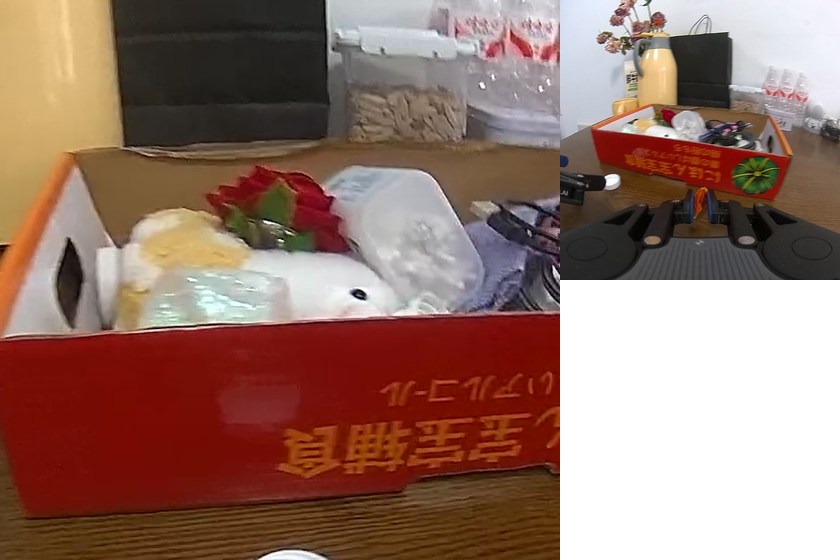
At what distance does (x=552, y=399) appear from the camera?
218 millimetres

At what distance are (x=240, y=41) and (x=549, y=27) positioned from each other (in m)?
0.323

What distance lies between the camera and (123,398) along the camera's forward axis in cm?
19.3

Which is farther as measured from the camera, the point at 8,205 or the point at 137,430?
the point at 8,205

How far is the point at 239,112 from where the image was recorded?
575 millimetres

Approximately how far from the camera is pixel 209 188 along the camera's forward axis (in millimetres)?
408

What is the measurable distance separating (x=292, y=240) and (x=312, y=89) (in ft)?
1.033

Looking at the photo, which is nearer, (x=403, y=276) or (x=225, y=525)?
(x=225, y=525)

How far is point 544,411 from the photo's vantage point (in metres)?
0.220

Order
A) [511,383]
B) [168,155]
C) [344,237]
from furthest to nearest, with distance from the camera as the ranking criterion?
[168,155] > [344,237] > [511,383]

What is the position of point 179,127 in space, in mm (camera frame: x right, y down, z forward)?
(-82, -132, 577)

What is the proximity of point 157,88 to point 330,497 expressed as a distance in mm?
430

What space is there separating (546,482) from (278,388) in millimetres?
115

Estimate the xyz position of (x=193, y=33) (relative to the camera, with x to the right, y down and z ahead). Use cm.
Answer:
(-6.6, -20.9, 55.0)

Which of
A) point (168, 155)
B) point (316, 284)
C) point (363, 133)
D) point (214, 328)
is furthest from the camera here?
point (363, 133)

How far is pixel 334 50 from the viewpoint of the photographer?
570 millimetres

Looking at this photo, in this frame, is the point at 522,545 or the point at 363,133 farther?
the point at 363,133

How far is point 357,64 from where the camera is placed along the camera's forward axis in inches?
22.01

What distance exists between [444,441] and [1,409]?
14.2 cm

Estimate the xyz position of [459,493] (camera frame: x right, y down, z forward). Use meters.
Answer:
(0.065, 0.073, 0.231)

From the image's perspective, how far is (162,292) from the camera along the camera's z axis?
23.0 cm

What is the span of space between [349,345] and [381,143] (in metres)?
0.247

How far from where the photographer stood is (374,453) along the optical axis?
0.217 m
